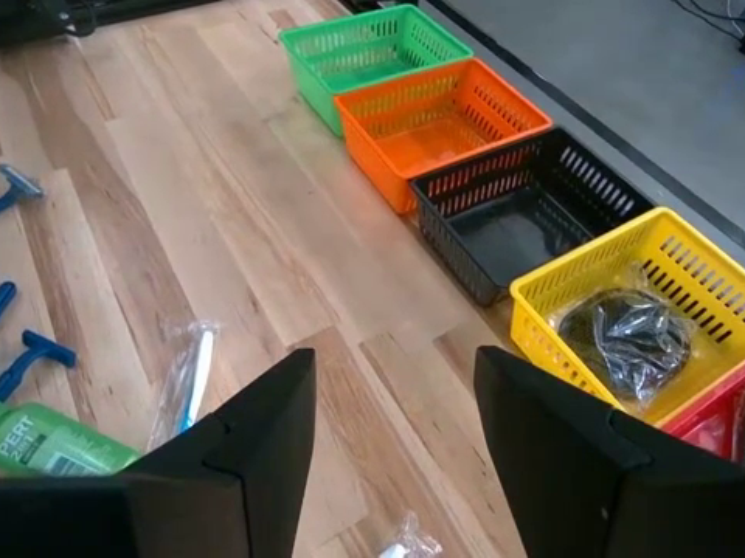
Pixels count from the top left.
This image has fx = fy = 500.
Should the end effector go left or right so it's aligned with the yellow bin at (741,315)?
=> To line up with the yellow bin at (741,315), the gripper must shift right.
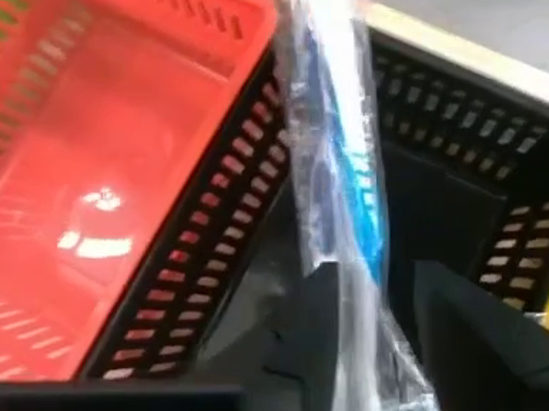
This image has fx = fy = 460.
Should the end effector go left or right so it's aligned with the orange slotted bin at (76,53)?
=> To line up with the orange slotted bin at (76,53), the gripper must shift left.
